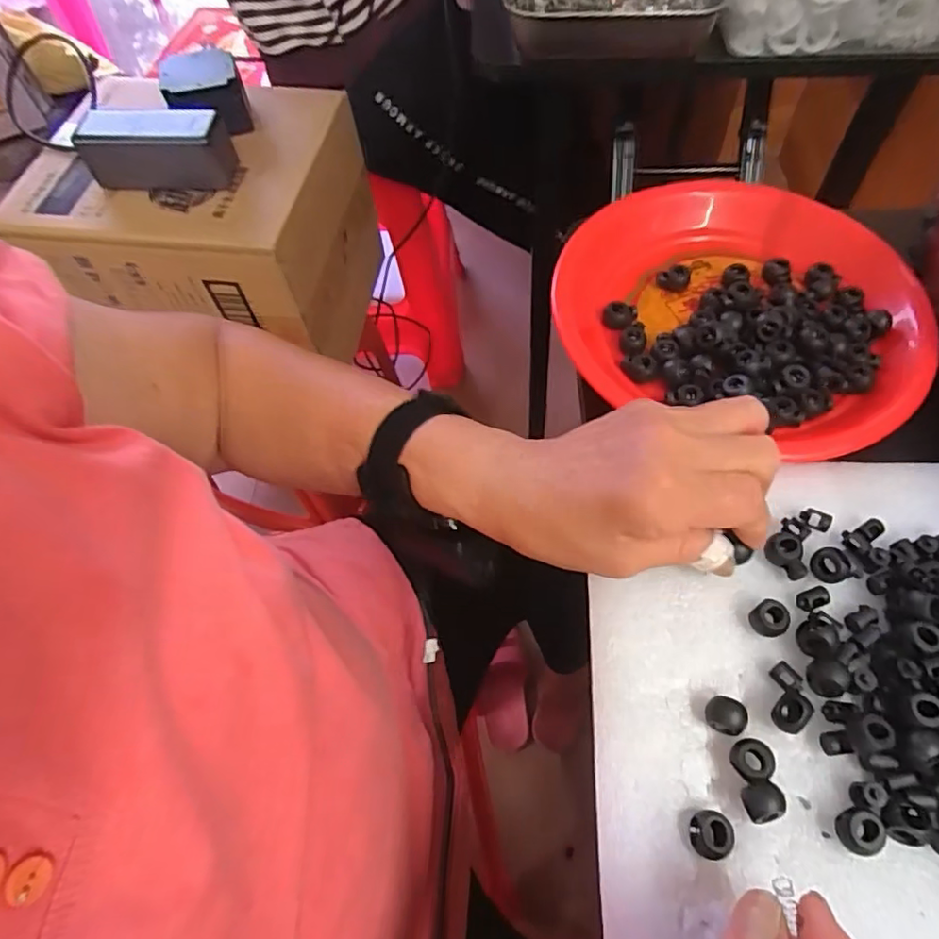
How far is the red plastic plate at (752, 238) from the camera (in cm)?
38.0
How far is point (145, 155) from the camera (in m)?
0.54
